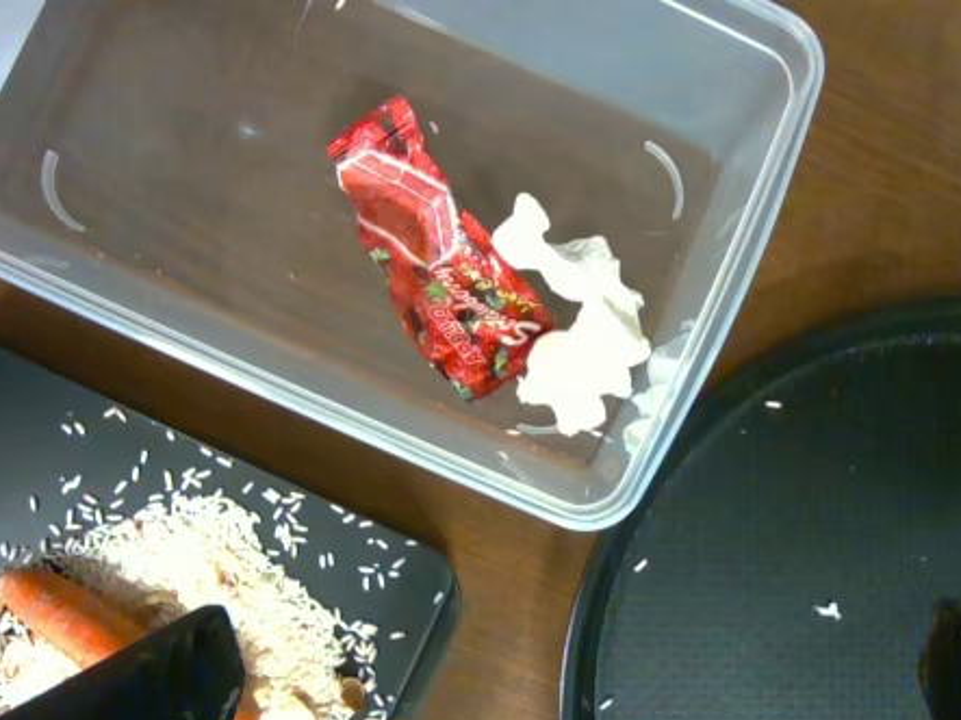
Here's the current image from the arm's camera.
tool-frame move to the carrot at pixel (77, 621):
Left 21.1 cm, down 14.0 cm, forward 14.6 cm.
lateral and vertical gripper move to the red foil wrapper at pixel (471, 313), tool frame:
Left 5.1 cm, down 3.4 cm.
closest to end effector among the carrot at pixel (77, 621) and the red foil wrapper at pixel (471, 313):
The red foil wrapper.
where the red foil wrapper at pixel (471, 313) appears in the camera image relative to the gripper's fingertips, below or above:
Above.
